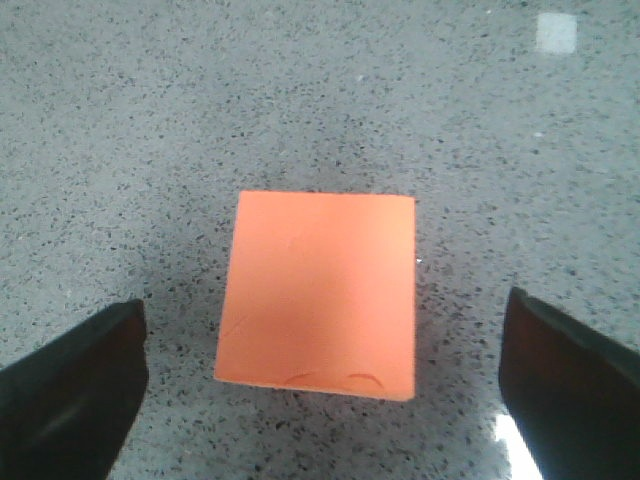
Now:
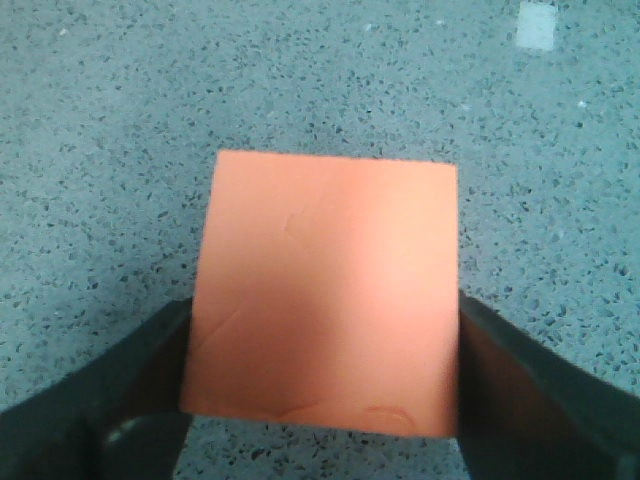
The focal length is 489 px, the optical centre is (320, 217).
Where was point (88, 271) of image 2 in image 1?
[144, 284]
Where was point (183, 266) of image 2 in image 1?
[217, 278]
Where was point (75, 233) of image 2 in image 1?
[132, 254]
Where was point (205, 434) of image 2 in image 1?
[239, 410]
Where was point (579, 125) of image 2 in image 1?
[535, 152]
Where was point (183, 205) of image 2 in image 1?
[216, 229]
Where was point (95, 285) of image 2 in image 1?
[150, 295]
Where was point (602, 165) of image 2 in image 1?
[555, 185]
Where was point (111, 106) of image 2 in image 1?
[156, 152]
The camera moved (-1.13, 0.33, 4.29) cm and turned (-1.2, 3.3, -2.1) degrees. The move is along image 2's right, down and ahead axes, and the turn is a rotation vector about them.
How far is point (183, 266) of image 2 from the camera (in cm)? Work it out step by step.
Match in image 1: (217, 278)
Lens distortion: small
Without the rotation = (217, 278) rotated by (1.2, -3.3, 2.1) degrees = (185, 264)
Parallax in x = 185 - 183 = 2 px, too small to triangulate
Depth ~ 17.6 cm
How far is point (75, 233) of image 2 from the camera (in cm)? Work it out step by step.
Match in image 1: (132, 254)
Lens distortion: small
Without the rotation = (132, 254) rotated by (1.2, -3.3, 2.1) degrees = (98, 237)
Parallax in x = 98 - 75 = 23 px
Pixels from centre = 98 - 320 = -222 px
Depth = (focal length * move right - pixels from centre * move ahead) / parallax = (489 * (-1.13) - (-222) * 4.29) / 23 = (-552.57 - (-952.38)) / 23 = 399.81 / 23 = 17.4 cm
